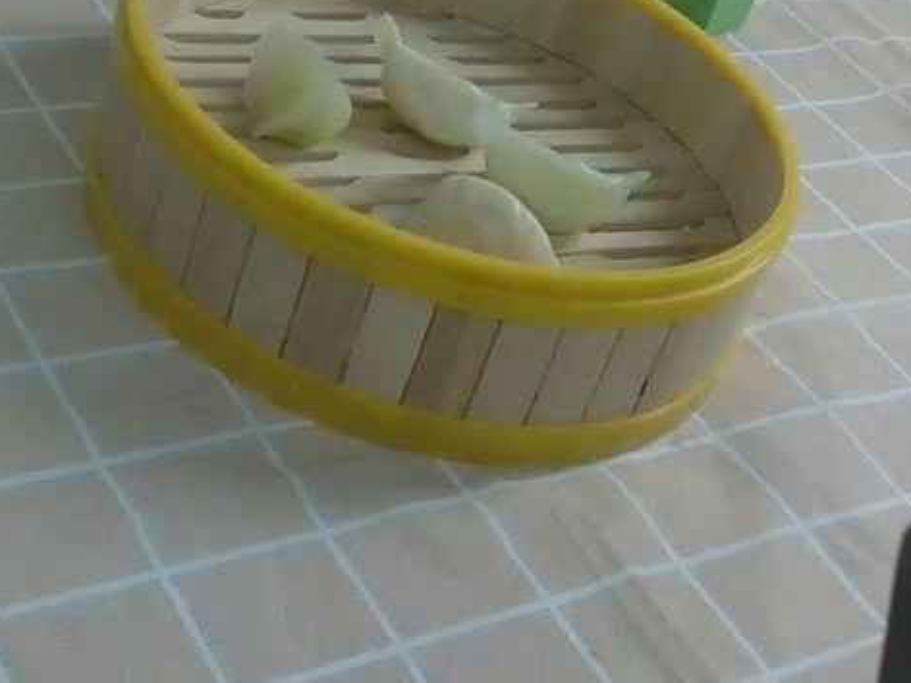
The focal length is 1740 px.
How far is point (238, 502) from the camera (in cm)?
46.5
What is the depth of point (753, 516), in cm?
53.1
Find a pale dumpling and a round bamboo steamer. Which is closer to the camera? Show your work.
Pale dumpling: pixel (296, 85), depth ≈ 54.8 cm
Round bamboo steamer: pixel (466, 355), depth ≈ 48.1 cm
Depths: 48.1 < 54.8
Closer to the camera: round bamboo steamer
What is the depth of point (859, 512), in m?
0.550
